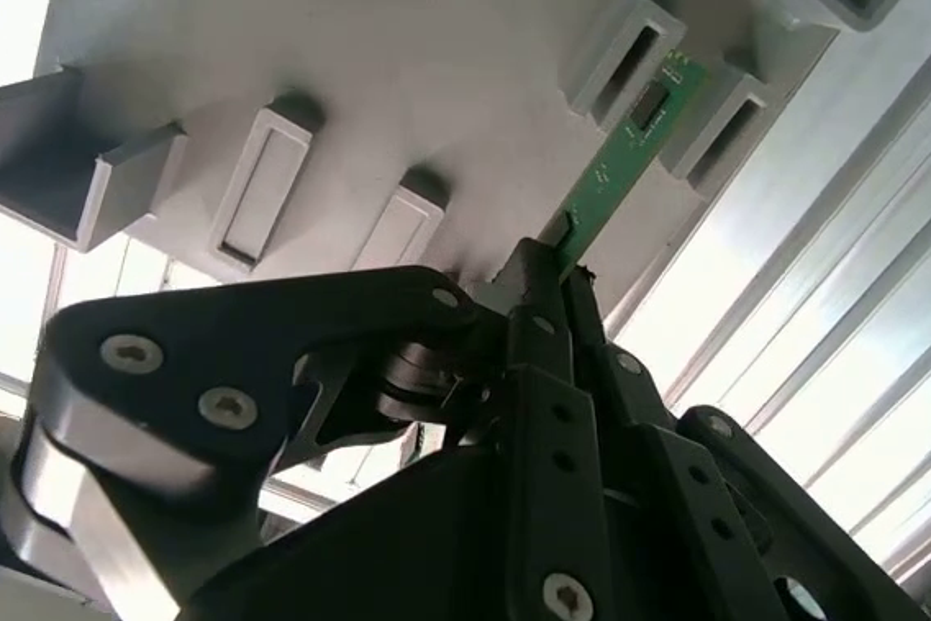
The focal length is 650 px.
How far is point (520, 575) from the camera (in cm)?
6.5
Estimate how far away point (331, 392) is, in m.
0.103
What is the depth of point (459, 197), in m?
0.220
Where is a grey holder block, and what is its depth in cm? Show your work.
Pixel: (626, 46)
Endpoints: (577, 111), (658, 5)
Size in the image = √((658 - 577)² + (111 - 5)²) = 133 px
Actual size ≈ 3.4 cm
Depth = focal length × actual size / size in the image = 650 × 3.4 / 133 = 16.6 cm
